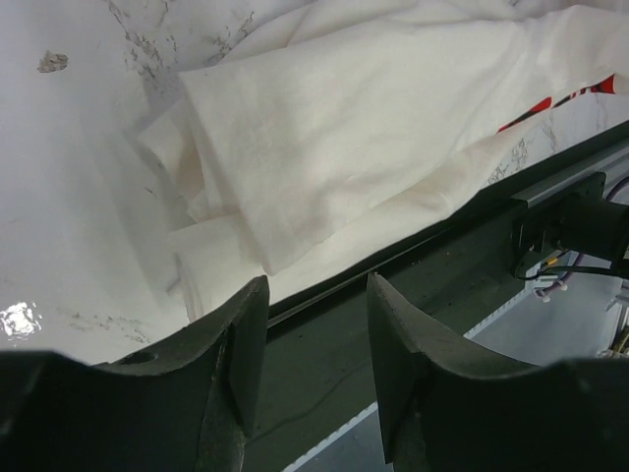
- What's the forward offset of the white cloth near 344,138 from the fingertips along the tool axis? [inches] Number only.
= 2.7
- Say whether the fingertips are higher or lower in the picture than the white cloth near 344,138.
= lower
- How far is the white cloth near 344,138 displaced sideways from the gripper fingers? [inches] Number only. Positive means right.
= 0.5
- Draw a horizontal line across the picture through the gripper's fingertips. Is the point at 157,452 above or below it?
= below
